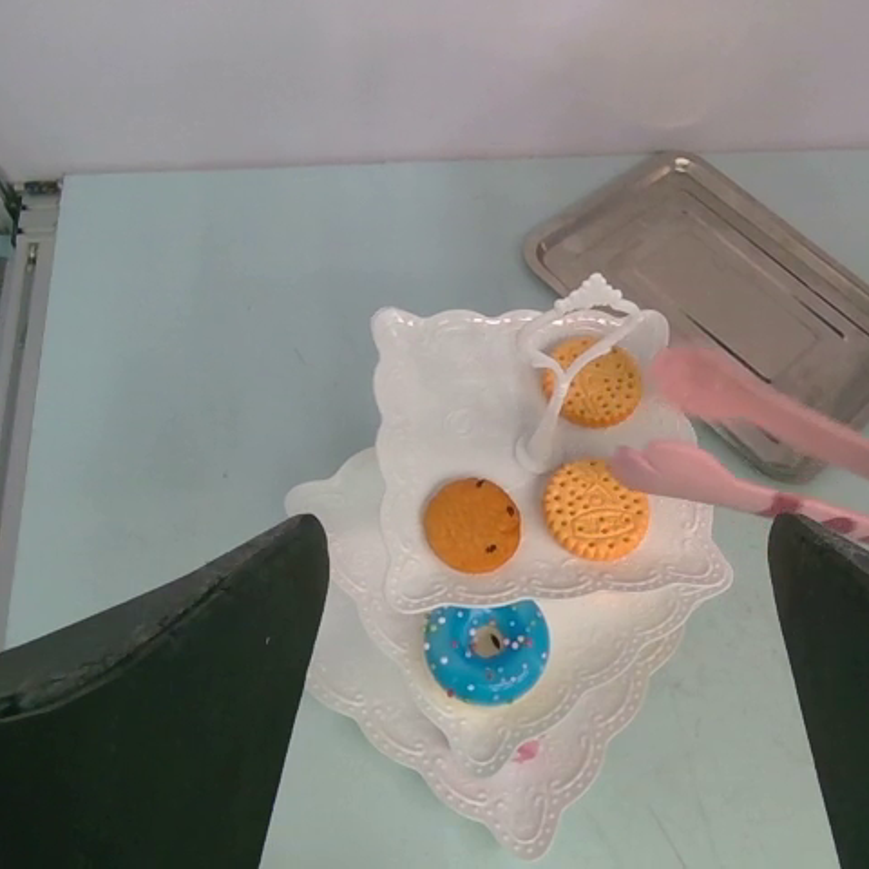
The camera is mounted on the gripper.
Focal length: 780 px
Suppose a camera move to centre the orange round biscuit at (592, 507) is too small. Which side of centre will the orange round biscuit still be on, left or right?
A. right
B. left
A
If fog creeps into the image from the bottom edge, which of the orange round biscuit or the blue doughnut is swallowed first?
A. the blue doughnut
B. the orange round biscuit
A
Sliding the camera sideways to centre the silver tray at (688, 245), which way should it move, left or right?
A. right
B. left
A
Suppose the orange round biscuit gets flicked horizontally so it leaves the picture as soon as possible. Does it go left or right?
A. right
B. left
A
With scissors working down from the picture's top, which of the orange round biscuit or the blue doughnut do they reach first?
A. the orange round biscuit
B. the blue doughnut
A
